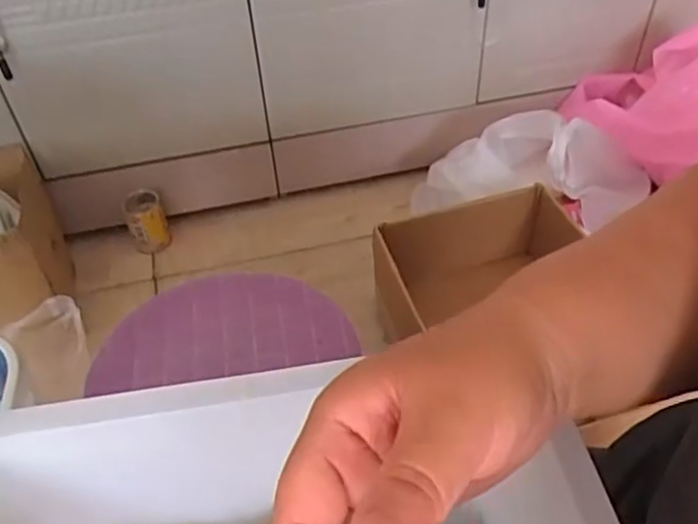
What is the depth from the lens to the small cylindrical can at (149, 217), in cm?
116.3
